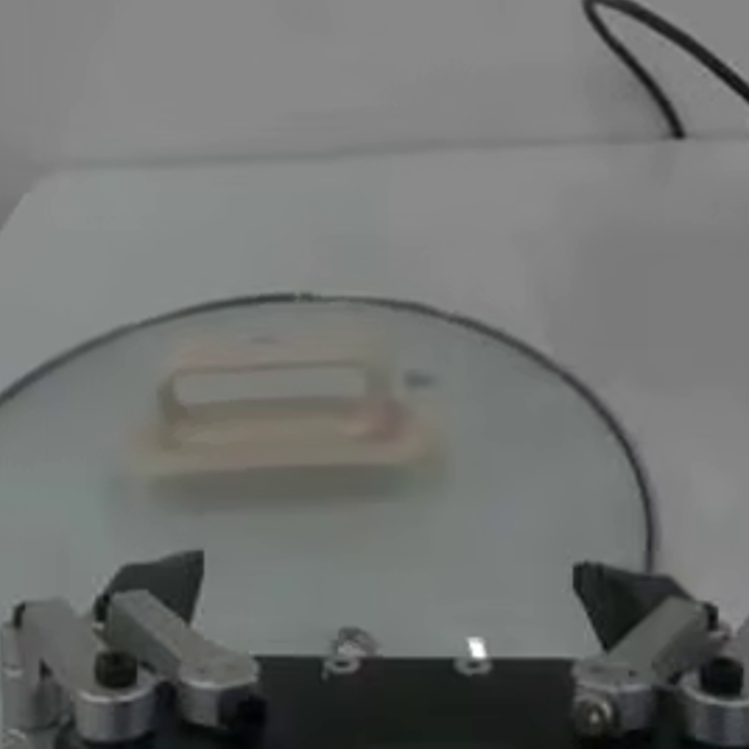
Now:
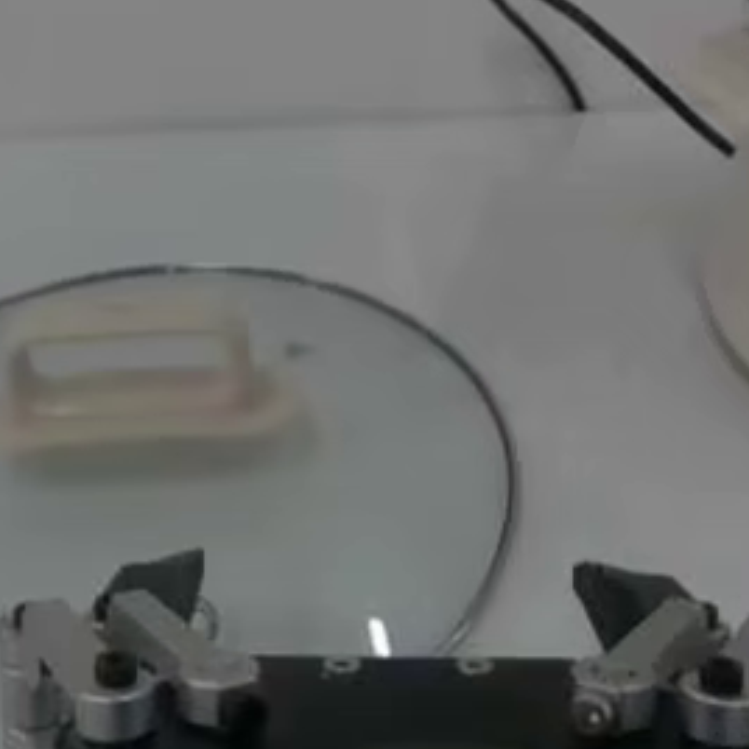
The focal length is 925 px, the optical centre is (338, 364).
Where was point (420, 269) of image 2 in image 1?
[535, 300]
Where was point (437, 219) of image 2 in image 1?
[547, 249]
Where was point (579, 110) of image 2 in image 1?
[679, 138]
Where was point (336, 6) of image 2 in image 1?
[441, 39]
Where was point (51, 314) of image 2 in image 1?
[197, 346]
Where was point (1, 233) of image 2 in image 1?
[120, 263]
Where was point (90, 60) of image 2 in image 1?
[201, 94]
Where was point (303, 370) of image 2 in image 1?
[428, 400]
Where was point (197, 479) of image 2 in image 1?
[332, 508]
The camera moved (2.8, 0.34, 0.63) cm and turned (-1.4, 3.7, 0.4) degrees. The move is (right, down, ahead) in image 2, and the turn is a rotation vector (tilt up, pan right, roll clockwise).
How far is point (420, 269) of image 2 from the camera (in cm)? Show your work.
Match in image 1: (535, 300)
Lens distortion: small
Corrected for the turn = (535, 300) rotated by (1.4, -3.7, -0.4) degrees = (473, 277)
Disparity in x = 473 - 420 = 53 px
Pixels from centre = 473 - 338 = 135 px
Depth = (focal length * move right - pixels from centre * move ahead) / disparity = (925 * 2.8 - 135 * 0.63) / 53 = (2590 - 85.05) / 53 = 2504.95 / 53 = 47.3 cm
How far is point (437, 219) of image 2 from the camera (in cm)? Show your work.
Match in image 1: (547, 249)
Lens distortion: small
Corrected for the turn = (547, 249) rotated by (1.4, -3.7, -0.4) degrees = (485, 226)
Disparity in x = 485 - 437 = 48 px
Pixels from centre = 485 - 338 = 147 px
Depth = (focal length * move right - pixels from centre * move ahead) / disparity = (925 * 2.8 - 147 * 0.63) / 48 = (2590 - 92.61) / 48 = 2497.39 / 48 = 52.0 cm
